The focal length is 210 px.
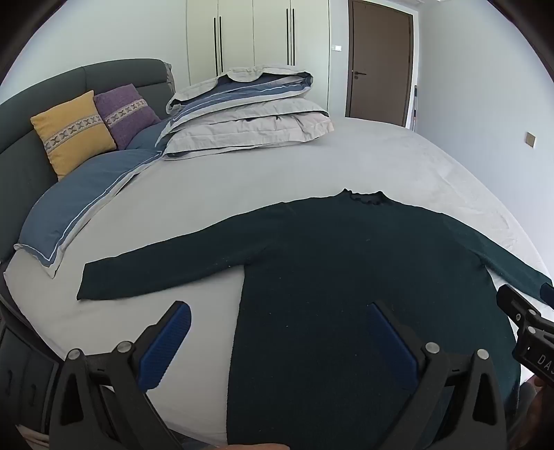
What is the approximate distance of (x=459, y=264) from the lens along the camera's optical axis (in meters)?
0.30

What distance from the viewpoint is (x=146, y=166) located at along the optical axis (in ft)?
2.38

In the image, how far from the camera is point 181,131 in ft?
2.40

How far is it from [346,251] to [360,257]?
0.03 meters

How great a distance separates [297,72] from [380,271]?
2.696 feet

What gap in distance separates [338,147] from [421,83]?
8.221 feet

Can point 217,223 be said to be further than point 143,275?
Yes

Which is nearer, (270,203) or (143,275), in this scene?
(143,275)

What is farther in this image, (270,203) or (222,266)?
(270,203)

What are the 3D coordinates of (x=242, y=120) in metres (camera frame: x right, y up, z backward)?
(-0.138, 0.469, -0.741)

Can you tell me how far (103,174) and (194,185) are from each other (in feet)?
1.40

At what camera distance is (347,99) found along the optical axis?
222.6 centimetres

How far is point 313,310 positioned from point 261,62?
7.962 ft

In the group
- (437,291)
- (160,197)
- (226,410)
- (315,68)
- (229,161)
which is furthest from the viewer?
(315,68)

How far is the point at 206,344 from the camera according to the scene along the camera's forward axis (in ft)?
0.78

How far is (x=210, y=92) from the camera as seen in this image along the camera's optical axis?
2.477 feet

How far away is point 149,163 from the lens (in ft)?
2.43

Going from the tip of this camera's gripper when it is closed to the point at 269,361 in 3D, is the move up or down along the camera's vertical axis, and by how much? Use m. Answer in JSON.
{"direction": "down", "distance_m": 0.105}

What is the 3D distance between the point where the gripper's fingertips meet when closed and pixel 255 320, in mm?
146

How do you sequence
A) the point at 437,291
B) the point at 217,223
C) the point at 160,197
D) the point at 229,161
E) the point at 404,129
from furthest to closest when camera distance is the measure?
the point at 404,129 > the point at 229,161 > the point at 160,197 > the point at 217,223 > the point at 437,291

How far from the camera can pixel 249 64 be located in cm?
168.4

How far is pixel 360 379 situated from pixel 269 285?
0.581ft

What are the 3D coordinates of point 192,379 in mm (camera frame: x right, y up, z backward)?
(-102, -169, -201)

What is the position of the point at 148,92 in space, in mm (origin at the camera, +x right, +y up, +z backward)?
(-945, 1074, -1068)

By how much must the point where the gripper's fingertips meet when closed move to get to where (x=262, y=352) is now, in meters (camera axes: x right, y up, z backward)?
(-0.017, -0.098, -0.094)

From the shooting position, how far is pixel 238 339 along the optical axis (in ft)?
0.78

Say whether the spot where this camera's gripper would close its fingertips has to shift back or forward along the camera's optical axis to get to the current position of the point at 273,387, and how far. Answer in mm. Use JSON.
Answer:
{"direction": "forward", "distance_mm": 58}
